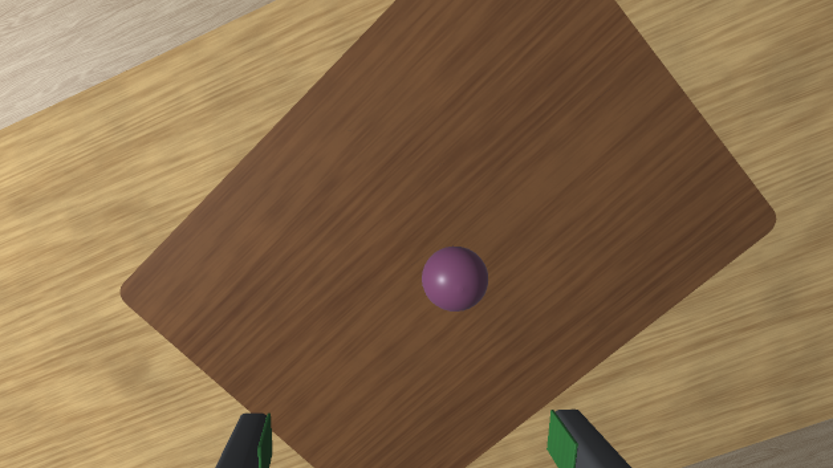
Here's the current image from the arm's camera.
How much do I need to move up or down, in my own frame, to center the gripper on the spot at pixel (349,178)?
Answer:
4.9 cm up
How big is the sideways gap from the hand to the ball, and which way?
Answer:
6.7 cm right
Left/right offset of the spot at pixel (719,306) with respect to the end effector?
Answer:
32.9 cm right
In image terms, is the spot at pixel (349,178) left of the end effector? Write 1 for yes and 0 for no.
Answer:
1
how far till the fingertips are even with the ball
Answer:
24.6 cm
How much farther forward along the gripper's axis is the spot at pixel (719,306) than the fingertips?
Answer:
29.8 cm
